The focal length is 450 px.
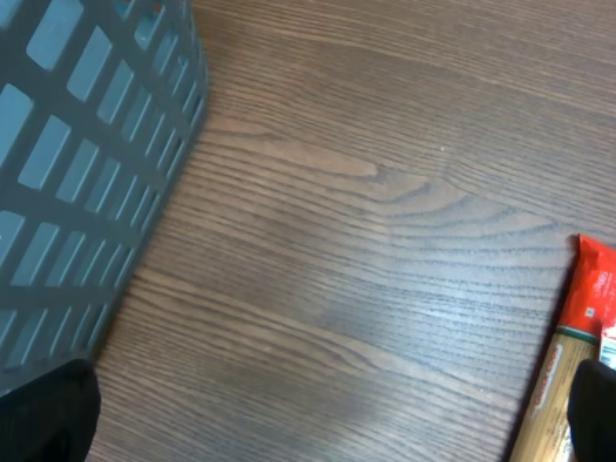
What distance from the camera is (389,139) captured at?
325 millimetres

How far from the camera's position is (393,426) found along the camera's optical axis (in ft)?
0.952

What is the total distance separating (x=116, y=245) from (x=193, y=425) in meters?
0.133

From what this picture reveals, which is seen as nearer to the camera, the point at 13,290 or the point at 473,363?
the point at 13,290

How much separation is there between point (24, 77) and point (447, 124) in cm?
26.7

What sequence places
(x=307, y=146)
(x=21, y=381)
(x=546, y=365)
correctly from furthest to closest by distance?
(x=307, y=146) → (x=546, y=365) → (x=21, y=381)

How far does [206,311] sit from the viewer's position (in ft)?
1.020

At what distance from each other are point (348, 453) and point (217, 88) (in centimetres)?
27.4

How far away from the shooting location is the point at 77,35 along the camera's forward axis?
15.6cm

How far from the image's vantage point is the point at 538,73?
12.90 inches

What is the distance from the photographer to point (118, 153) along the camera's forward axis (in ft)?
0.693

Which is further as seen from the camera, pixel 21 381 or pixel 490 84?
pixel 490 84

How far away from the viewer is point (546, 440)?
0.260 meters

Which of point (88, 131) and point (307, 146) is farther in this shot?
point (307, 146)

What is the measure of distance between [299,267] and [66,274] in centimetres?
14.7

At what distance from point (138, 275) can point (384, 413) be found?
0.192 meters

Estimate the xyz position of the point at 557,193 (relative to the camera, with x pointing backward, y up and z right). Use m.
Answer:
(-0.310, 0.027, 0.179)

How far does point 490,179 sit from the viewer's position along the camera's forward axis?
0.315 metres

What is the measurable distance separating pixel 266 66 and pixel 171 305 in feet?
0.623

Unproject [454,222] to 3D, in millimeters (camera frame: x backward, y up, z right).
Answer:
(-311, 6, 104)

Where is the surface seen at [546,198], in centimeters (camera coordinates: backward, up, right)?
(-31.0, 2.3, 17.1)

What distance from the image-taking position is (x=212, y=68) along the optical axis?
343 millimetres

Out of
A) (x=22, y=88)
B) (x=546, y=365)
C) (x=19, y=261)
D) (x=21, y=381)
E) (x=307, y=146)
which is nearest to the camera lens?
(x=22, y=88)
